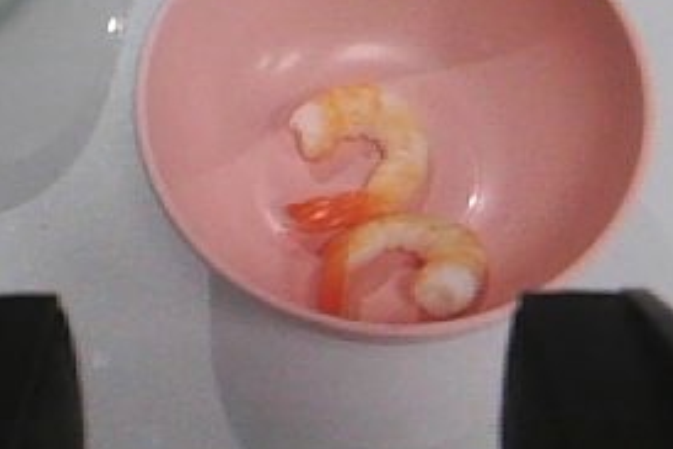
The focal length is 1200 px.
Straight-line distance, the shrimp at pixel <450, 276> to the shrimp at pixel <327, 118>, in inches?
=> ~2.5 inches.
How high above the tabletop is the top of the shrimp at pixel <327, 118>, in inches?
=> ~0.8 inches.
